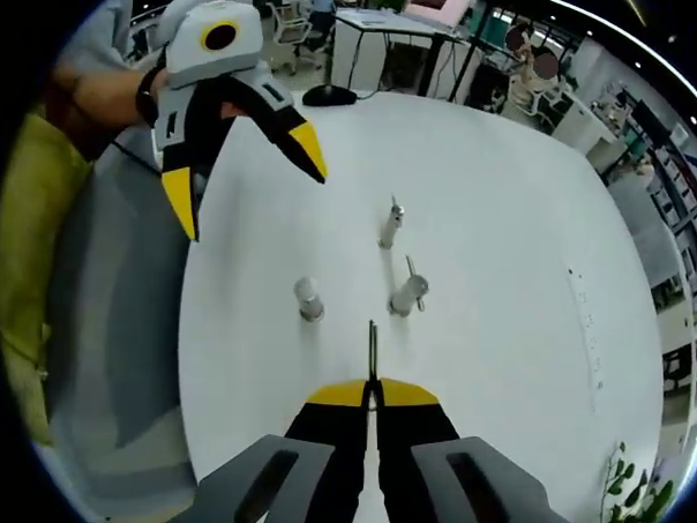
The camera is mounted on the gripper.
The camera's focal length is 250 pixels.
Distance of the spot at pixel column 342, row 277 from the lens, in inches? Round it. approx. 10 in
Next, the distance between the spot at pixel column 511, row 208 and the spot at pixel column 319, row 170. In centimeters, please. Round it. approx. 34 cm
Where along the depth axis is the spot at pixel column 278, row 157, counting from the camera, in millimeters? approx. 340 mm
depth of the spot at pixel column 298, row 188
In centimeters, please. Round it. approx. 31 cm
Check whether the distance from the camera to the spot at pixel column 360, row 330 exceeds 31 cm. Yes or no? no
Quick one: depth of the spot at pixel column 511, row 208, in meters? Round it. approx. 0.34 m
